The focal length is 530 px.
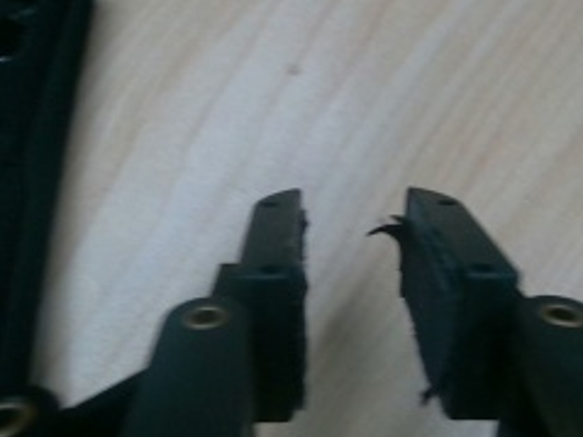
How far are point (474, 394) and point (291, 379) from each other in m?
0.028

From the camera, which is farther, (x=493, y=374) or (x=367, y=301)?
(x=367, y=301)

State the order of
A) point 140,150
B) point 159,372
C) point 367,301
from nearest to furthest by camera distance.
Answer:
point 159,372 < point 367,301 < point 140,150

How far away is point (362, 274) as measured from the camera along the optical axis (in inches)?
5.07

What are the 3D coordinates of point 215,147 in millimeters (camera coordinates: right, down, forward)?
(-20, -19, 146)

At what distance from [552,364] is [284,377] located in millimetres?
38

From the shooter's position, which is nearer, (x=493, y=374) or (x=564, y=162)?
(x=493, y=374)

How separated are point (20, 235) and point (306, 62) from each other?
90 millimetres

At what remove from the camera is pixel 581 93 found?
0.147m

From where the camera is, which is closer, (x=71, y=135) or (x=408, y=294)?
(x=408, y=294)

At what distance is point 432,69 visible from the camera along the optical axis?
154mm

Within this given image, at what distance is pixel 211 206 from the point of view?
139 mm

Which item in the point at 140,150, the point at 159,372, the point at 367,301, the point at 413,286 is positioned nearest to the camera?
the point at 159,372

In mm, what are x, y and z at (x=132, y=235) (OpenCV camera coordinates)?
(-40, 4, 137)

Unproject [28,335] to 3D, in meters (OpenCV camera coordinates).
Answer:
(-0.062, 0.028, 0.127)

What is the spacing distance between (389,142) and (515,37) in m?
0.054

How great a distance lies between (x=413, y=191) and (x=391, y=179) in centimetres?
3.4

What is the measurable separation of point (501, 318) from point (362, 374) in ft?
0.165

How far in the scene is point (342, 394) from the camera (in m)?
0.118

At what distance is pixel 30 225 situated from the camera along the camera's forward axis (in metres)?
0.136

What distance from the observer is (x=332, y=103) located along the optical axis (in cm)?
15.0

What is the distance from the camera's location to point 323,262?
0.429ft

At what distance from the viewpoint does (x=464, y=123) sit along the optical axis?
14.5cm
